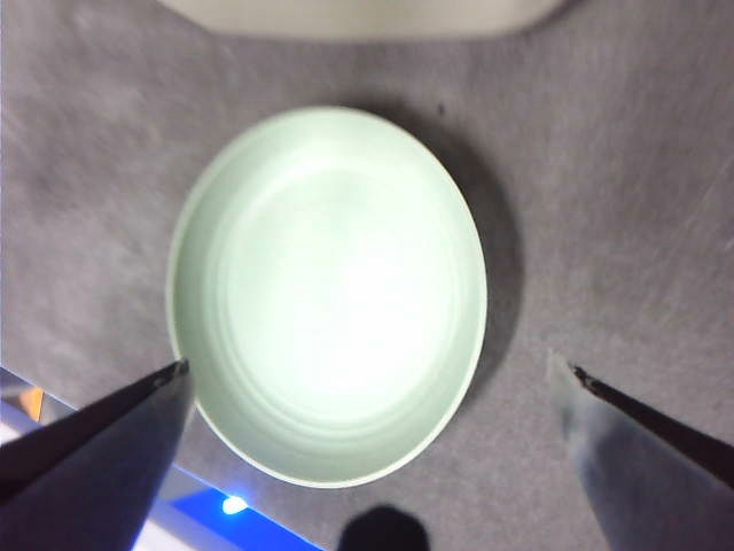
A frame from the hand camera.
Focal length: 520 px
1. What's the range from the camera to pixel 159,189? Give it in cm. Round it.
36 centimeters.
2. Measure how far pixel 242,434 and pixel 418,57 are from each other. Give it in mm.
236 millimeters.
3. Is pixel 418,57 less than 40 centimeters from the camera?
Yes.
